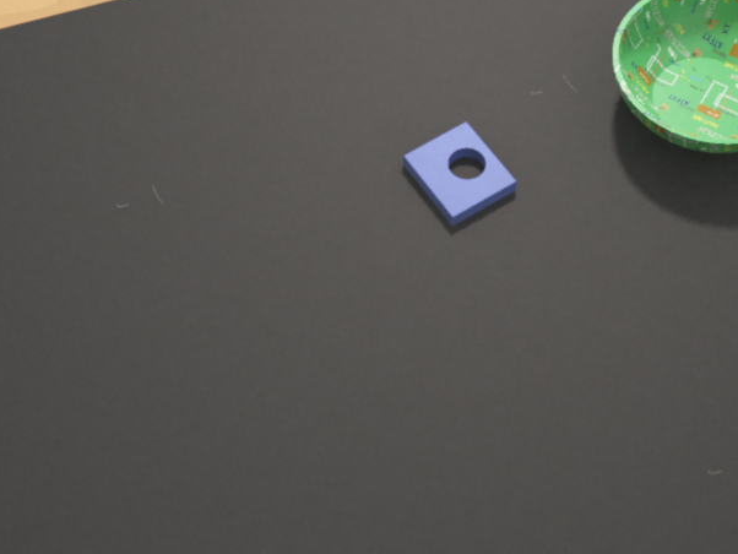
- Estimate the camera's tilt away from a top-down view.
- 30 degrees
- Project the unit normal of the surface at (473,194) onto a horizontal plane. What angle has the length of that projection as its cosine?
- 90 degrees
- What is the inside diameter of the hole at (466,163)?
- 2.7 cm
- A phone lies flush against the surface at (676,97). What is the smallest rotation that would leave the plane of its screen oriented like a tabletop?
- 0 degrees
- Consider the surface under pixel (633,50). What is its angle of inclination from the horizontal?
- 56 degrees
